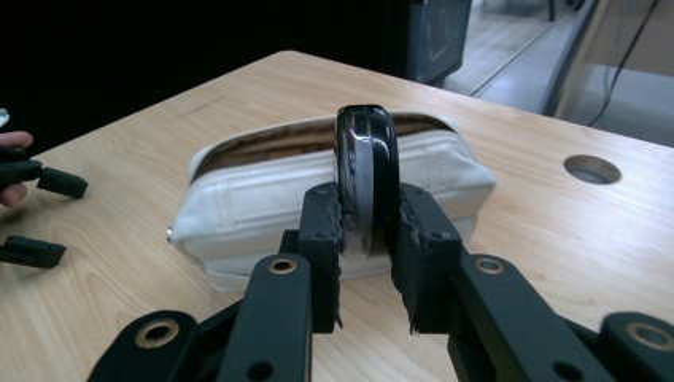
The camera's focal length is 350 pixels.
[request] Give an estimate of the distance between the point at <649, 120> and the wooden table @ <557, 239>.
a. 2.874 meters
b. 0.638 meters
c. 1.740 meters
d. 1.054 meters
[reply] c.
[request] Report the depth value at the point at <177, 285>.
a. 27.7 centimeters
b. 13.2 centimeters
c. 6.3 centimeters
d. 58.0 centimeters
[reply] a.
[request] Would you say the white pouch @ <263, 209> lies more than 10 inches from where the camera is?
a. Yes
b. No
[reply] b.
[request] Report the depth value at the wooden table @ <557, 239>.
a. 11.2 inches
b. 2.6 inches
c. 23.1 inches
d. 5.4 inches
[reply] a.
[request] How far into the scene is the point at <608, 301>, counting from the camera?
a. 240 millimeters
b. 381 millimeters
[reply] a.
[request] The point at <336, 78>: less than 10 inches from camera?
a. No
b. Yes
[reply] a.
